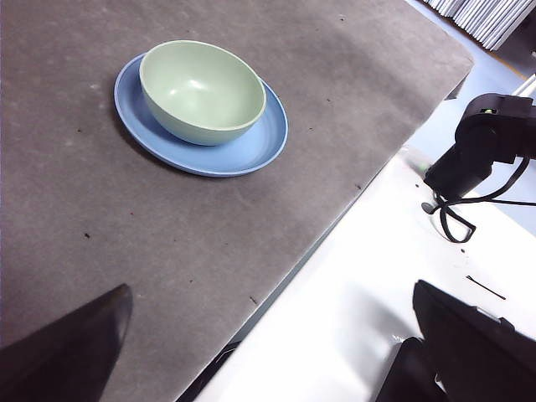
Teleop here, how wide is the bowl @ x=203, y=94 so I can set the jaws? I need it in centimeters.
13.3 cm.
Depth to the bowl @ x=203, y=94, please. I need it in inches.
18.5 in.
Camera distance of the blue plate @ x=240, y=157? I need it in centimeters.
44.9 cm.
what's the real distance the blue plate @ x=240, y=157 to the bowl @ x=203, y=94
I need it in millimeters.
96 mm.
